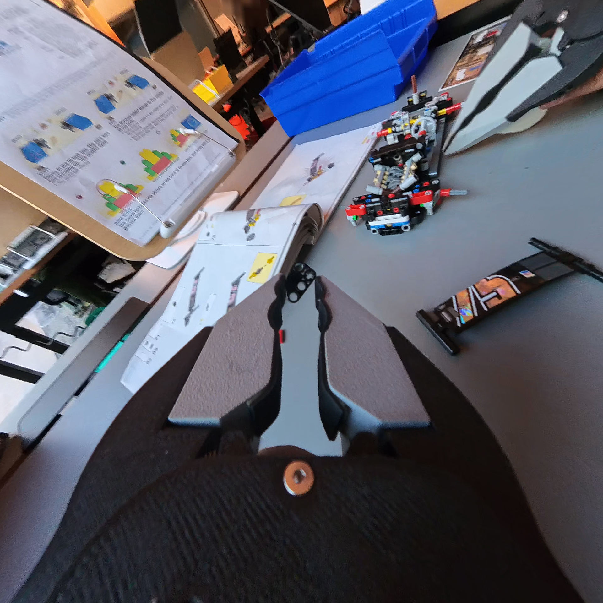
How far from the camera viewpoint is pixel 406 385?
0.073 metres

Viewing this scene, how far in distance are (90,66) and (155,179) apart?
205 mm

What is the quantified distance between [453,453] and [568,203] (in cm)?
24.7

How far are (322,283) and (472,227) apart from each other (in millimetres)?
184

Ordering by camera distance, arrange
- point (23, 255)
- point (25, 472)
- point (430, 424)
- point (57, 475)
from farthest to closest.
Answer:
1. point (23, 255)
2. point (25, 472)
3. point (57, 475)
4. point (430, 424)

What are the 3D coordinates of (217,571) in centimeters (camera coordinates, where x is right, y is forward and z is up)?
(-1.3, 3.9, -4.2)

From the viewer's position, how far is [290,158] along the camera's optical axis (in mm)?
512

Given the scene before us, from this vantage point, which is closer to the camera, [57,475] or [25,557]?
[25,557]

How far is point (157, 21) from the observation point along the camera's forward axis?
1.360 metres

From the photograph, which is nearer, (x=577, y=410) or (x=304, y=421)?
(x=577, y=410)

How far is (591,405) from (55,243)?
5.592 feet

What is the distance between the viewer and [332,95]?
487 mm

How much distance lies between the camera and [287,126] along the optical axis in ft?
1.934

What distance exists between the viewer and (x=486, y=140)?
28.0 centimetres

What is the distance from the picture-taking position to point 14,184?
0.330 m

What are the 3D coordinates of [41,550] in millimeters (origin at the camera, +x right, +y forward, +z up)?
(-244, 238, -234)

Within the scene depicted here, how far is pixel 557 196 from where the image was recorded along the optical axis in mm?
203

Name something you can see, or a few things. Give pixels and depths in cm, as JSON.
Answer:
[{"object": "open instruction booklet", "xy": [235, 261], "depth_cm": 32.5}, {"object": "stand", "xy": [98, 130], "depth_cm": 38.9}, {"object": "stickered black panel", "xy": [489, 293], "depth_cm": 17.1}, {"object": "grey table", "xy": [489, 408], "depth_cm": 14.8}, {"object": "small black perforated plate", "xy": [301, 281], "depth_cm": 14.7}]
